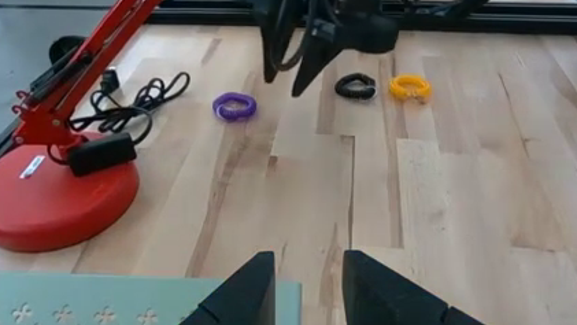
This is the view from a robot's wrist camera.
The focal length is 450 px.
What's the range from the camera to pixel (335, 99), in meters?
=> 0.553
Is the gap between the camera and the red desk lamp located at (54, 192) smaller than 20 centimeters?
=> no
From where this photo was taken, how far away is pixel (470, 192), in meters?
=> 0.421
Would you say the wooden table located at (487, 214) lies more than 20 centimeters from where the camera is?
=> yes
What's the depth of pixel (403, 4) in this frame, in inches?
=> 28.6
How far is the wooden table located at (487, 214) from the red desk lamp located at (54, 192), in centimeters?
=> 39.0
